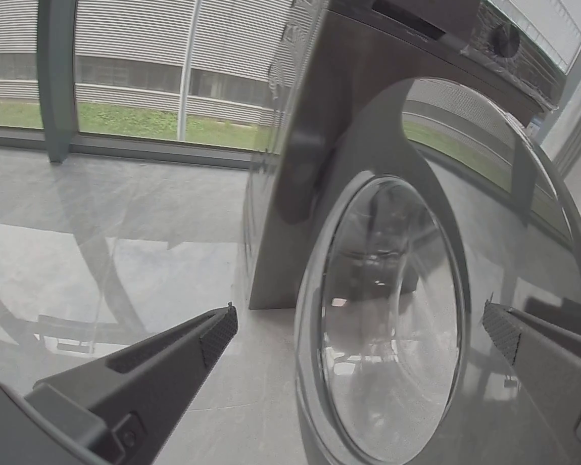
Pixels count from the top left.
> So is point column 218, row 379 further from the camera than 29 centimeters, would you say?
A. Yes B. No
A
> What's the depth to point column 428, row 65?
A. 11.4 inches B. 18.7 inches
A
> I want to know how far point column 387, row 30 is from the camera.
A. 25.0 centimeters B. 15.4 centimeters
A
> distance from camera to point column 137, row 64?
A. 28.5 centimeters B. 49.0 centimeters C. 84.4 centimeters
C
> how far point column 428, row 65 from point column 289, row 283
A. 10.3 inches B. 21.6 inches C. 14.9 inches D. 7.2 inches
B
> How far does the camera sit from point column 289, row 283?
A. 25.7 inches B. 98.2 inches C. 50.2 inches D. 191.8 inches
A
